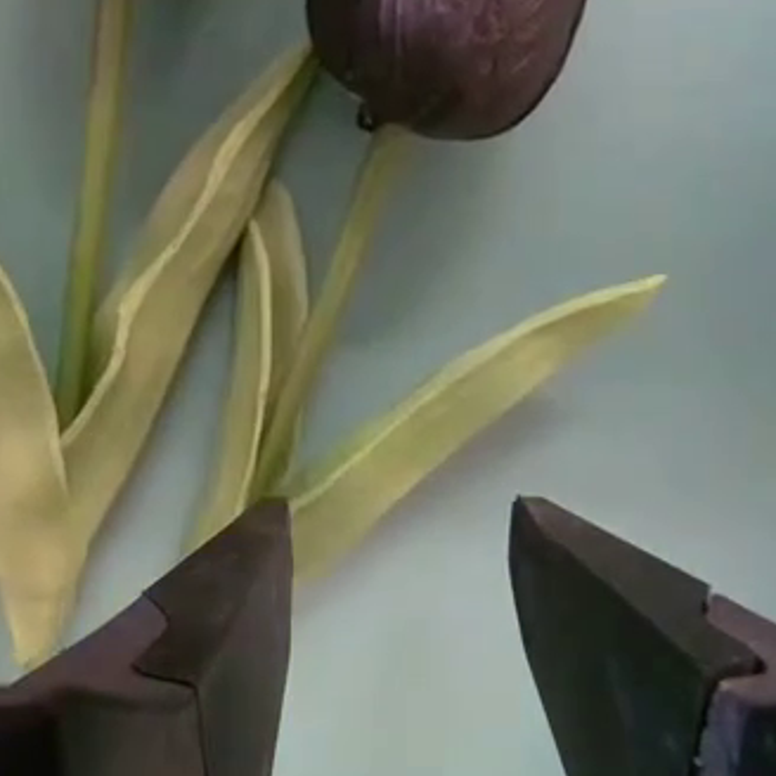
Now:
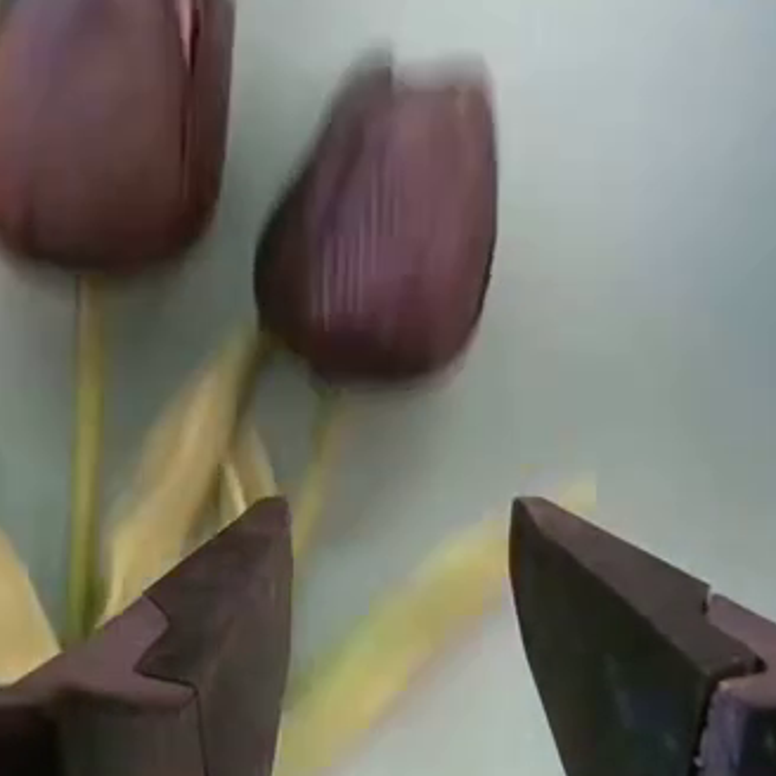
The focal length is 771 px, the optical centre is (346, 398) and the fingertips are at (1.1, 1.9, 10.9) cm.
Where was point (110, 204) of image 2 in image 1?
out of view
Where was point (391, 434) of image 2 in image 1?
[442, 188]
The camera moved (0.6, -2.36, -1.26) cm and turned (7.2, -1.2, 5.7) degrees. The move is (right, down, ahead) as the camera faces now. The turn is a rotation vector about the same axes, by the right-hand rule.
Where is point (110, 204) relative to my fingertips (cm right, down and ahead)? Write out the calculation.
Match in image 1: out of view, so can't triangulate
Depth ≈ 9.2 cm
Right of the camera = (x − centre x) × depth ÷ focal length = (110 − 346) × 9.2 ÷ 771 = -2.8 cm
Down from the camera = (y − centre y) × depth ÷ focal length = (204 − 398) × 9.2 ÷ 771 = -2.3 cm
Offset = (right, down, depth) − fingertips = (-2.8, -2.3, 9.2) − (1.1, 1.9, 10.9) = (-3.9, -4.2, -1.7) cm
If I closed now, would that point be between the fingertips? no
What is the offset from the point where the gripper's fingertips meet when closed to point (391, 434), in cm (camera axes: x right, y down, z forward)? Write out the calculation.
Match in image 1: (442, 188)
Lens distortion: small
With the camera's turn undone = (442, 188) rotated by (-7.2, 1.2, -5.7) degrees = (440, 280)
Shift in y = 280 − 434 = -154 px
Pixels from centre = 280 − 398 = -118 px
Depth = (focal length × move down − pixels from centre × move ahead) ÷ shift = (771 × (-2.36) − (-118) × (-1.26)) ÷ (-154) = (-1819.56 − 148.68) ÷ (-154) = -1968.24 ÷ (-154) = 12.8 cm
Right of the camera = (x − centre x) × depth ÷ focal length = (391 − 346) × 12.8 ÷ 771 = 0.7 cm
Down from the camera = (y − centre y) × depth ÷ focal length = (434 − 398) × 12.8 ÷ 771 = 0.6 cm
Offset = (right, down, depth) − fingertips = (0.7, 0.6, 12.8) − (1.1, 1.9, 10.9) = (-0.4, -1.3, 1.9) cm
If I closed now, would that point be between the fingertips? no
